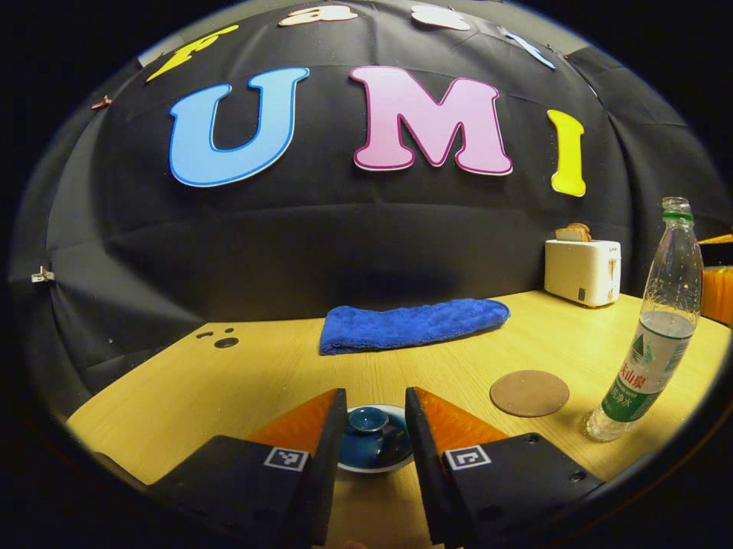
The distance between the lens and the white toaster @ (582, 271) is 40 centimetres.
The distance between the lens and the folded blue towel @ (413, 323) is 46 centimetres.
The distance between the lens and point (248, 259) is 48 centimetres.
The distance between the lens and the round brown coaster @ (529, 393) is 19 centimetres.
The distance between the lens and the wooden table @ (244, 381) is 29 centimetres.
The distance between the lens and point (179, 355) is 35 centimetres.
